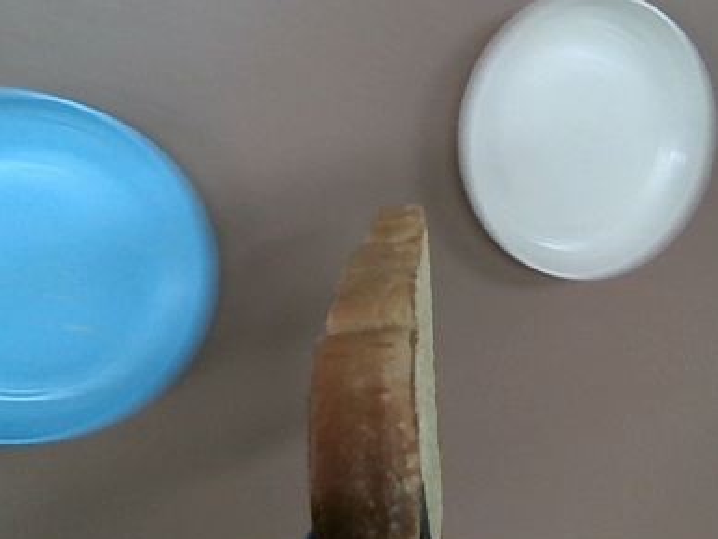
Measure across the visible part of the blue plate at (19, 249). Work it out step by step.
Real size ~ 20.2 cm
Edges: (18, 90), (18, 443)
Size in the image = 443 - 90 = 353 px
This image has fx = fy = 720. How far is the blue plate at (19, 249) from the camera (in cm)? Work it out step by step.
Distance from the camera = focal length * real size / size in the image = 720 * 20.2 / 353 = 41.2 cm
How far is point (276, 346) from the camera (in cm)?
48.1
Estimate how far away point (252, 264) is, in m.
0.46
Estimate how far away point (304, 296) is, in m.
0.48
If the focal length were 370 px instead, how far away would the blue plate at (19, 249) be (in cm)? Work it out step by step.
Distance from the camera = focal length * real size / size in the image = 370 * 20.2 / 353 = 21.2 cm
